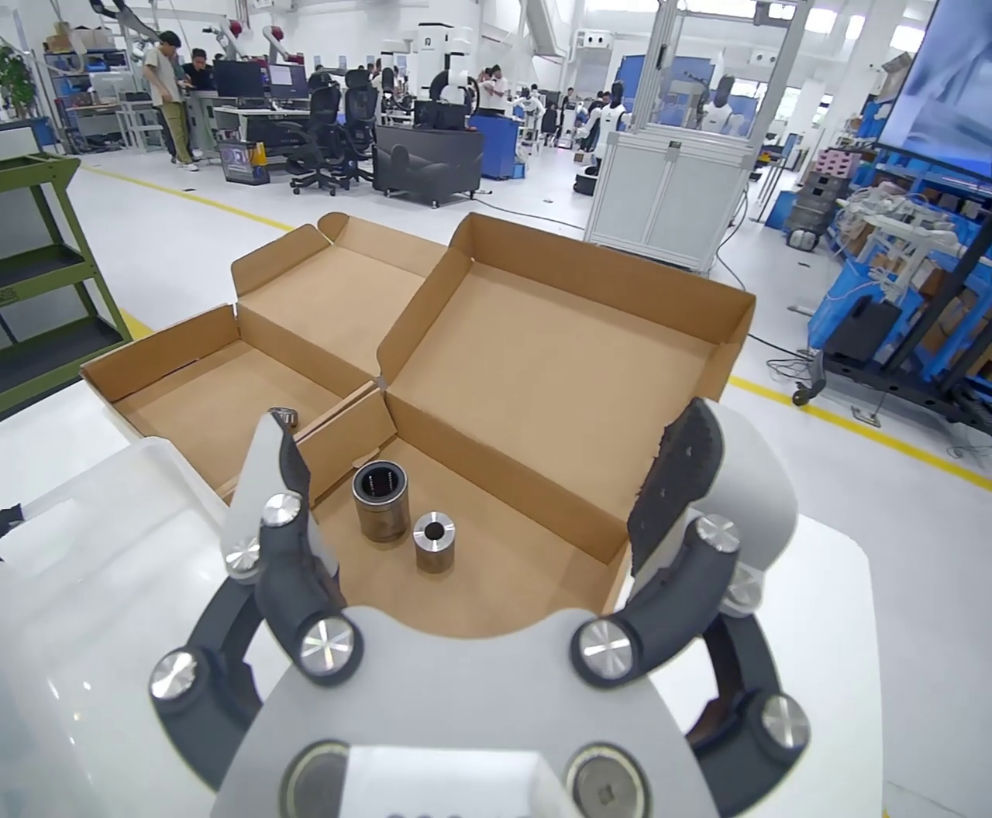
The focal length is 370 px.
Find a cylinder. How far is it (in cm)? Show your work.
Position in the image: (378, 499)
Edge pixels: (378, 460), (384, 543)
Span in the image = sqrt((384 - 378)**2 + (543 - 460)**2) = 83 px
Actual span ~ 8.3 cm
Depth = focal length * actual span / span in the image = 370 * 8.3 / 83 = 37.0 cm
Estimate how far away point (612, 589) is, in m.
0.289
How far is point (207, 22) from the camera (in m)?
4.435
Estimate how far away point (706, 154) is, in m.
2.179
